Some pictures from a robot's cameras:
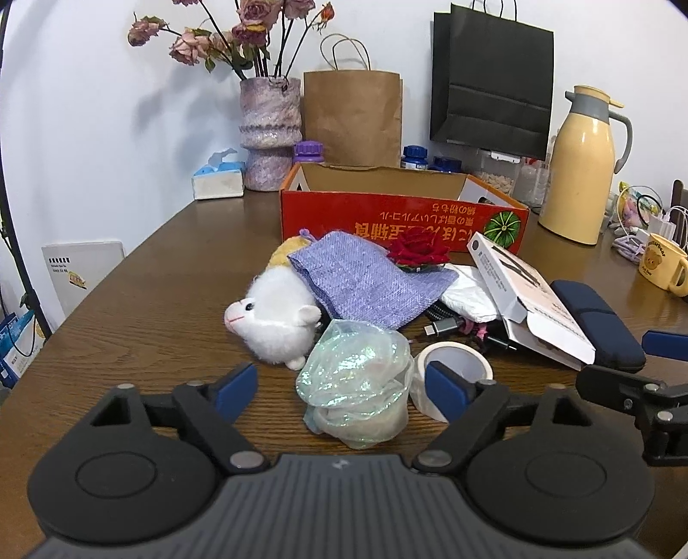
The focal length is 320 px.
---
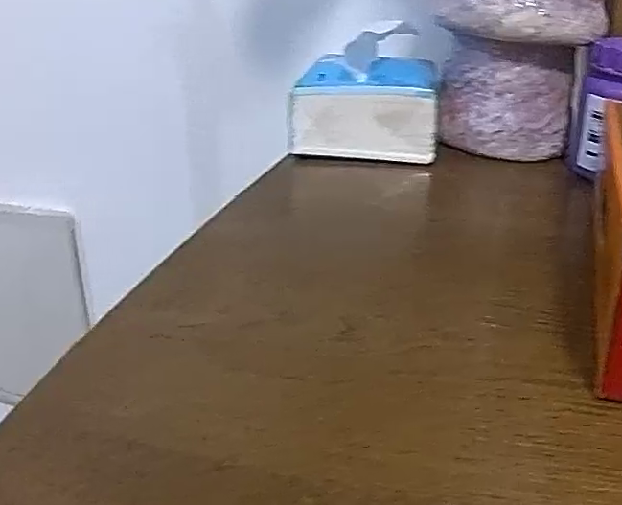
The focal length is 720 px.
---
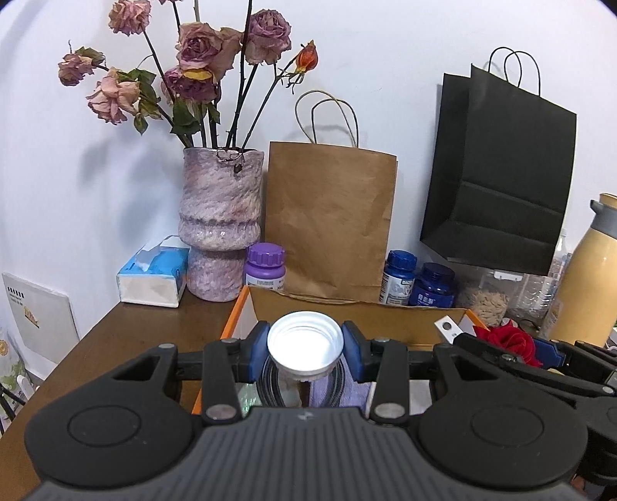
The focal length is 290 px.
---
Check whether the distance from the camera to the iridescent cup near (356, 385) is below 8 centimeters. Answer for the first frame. no
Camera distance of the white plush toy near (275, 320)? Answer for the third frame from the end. about 19.5 centimeters
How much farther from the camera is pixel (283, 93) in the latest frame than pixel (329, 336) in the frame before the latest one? 13.4 centimeters
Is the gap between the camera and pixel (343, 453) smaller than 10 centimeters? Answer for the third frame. yes
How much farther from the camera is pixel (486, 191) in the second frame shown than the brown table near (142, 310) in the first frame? 19.2 centimeters
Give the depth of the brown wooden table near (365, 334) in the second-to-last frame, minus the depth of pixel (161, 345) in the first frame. 7.7 centimeters
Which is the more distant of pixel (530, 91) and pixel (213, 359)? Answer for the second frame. pixel (530, 91)
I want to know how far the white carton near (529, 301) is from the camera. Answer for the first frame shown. about 20.8 centimeters
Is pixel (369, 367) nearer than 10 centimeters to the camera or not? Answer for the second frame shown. no
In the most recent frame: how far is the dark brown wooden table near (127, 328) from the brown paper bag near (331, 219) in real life about 33.8 centimeters
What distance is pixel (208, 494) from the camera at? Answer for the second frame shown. about 21.8 centimeters
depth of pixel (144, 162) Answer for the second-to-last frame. about 75.9 centimeters
